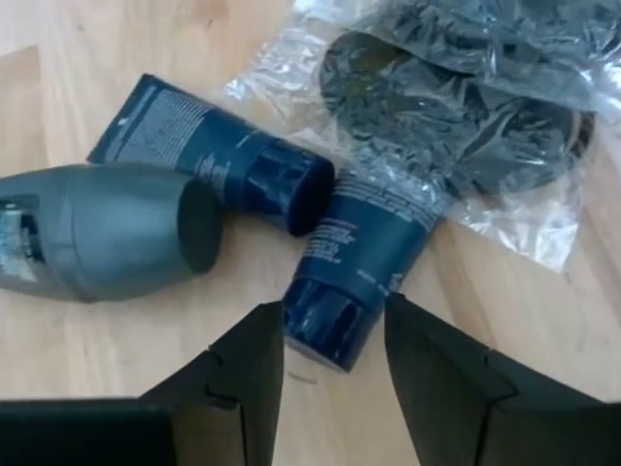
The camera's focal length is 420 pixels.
For a 70 mm opening, is the dark blue tube at (360, 264) narrow enough? Write 1 for yes and 0 for no.
Answer:
1
distance from camera to the grey roll-on bottle at (75, 231), in mm?
Answer:
about 122 mm
How big is the dark blue tube at (360, 264) along its longest side, in mm?
Answer:
about 57 mm
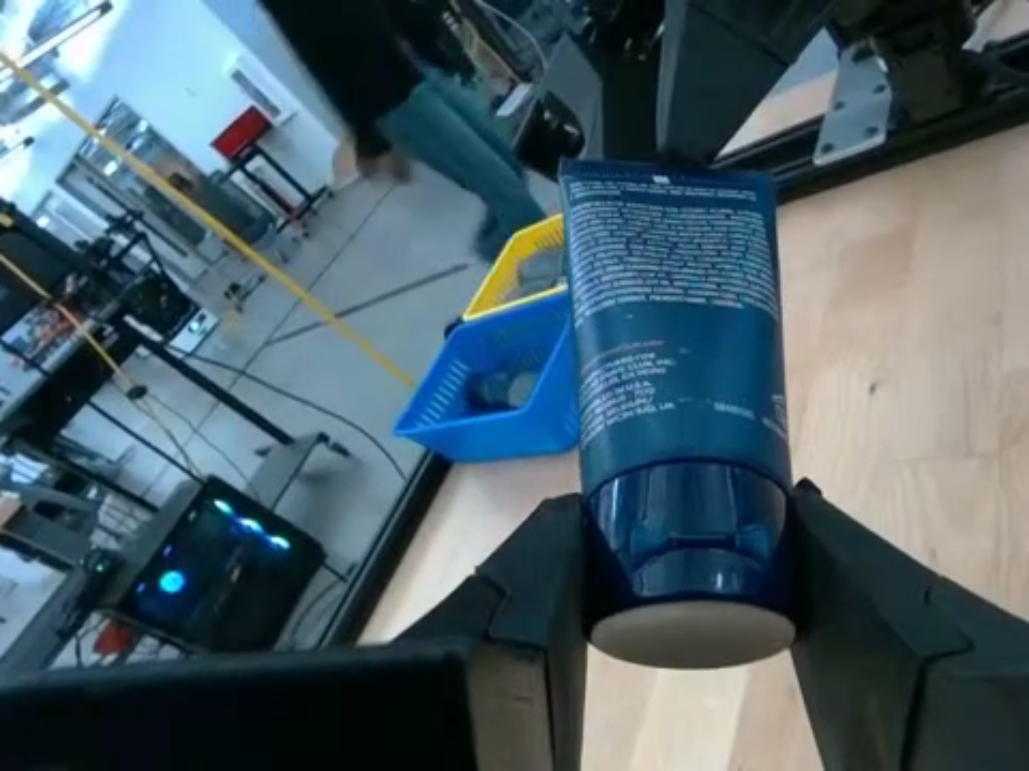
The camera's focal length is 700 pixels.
distance from camera to the dark blue tube at (678, 397), in mm?
Answer:
about 94 mm
